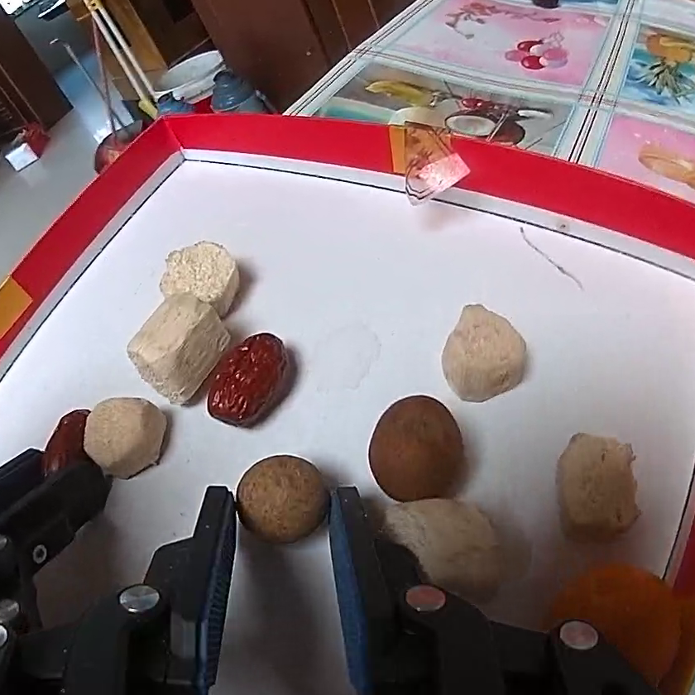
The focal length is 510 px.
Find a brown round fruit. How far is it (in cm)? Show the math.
Pixel: (418, 457)
Endpoints: (409, 397), (421, 499)
Apparent size = sqrt((421 - 409)**2 + (499 - 397)**2) = 103 px
Real size ~ 2.4 cm
Distance from the camera = focal length * real size / apparent size = 510 * 2.4 / 103 = 11.9 cm
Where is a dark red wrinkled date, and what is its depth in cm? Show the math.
Pixel: (247, 382)
Endpoints: (234, 425), (264, 333)
Apparent size = sqrt((264 - 234)**2 + (425 - 333)**2) = 97 px
Real size ~ 2.8 cm
Distance from the camera = focal length * real size / apparent size = 510 * 2.8 / 97 = 14.7 cm
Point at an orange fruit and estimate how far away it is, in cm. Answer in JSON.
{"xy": [625, 603], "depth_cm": 7.4}
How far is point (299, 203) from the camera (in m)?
0.202
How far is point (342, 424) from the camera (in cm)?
14.4
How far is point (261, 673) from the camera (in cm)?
11.2
